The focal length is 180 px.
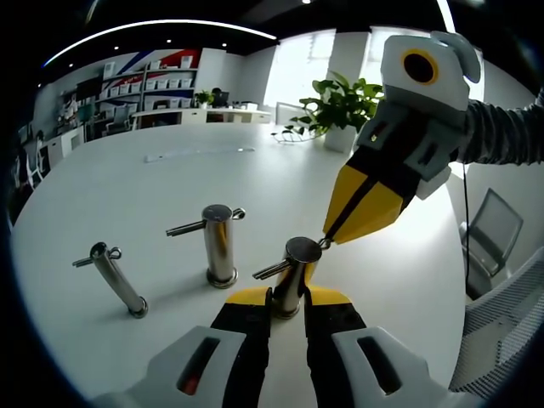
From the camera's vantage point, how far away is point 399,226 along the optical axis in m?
0.276

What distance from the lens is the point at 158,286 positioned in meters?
0.112

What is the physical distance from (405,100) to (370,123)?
40 mm

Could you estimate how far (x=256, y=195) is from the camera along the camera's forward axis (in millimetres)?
270

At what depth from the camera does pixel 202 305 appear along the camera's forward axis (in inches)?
4.41

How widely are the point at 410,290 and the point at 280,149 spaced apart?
51.7 centimetres

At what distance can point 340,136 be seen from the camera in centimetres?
68.0

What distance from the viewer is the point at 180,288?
0.118 meters

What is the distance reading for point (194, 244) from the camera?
0.534 ft

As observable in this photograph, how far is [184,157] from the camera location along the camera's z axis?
1.173 feet

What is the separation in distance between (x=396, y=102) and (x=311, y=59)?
3.906 m

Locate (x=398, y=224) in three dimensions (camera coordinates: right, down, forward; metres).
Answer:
(0.208, 0.031, 0.279)

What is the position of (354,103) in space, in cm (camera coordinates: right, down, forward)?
(29.1, -42.6, 60.4)

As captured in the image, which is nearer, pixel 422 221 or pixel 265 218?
pixel 265 218

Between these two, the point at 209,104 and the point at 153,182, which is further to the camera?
the point at 209,104

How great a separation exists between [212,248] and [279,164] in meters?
0.333

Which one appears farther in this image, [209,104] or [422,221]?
[209,104]

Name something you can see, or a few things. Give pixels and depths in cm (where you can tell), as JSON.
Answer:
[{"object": "cotter pin", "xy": [272, 270]}, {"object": "metal pin", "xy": [293, 272], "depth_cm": 9.1}]
